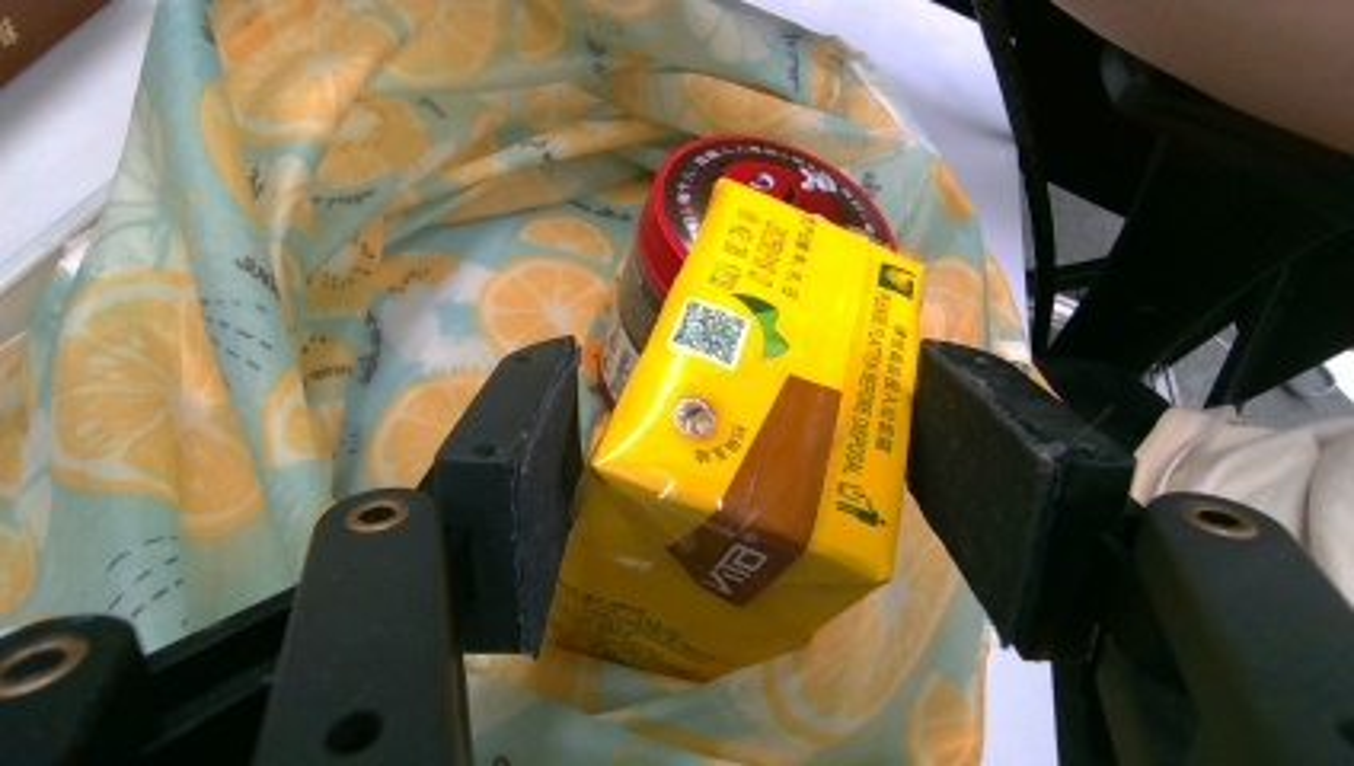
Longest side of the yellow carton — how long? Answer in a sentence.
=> I make the yellow carton about 84 mm.
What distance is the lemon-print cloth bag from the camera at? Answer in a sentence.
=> It's about 197 mm away.
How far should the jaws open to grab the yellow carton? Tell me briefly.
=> Roughly 39 mm.
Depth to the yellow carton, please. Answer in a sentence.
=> The depth is 86 mm.
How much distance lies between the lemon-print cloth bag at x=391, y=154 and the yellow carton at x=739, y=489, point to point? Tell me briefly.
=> Approximately 163 mm.
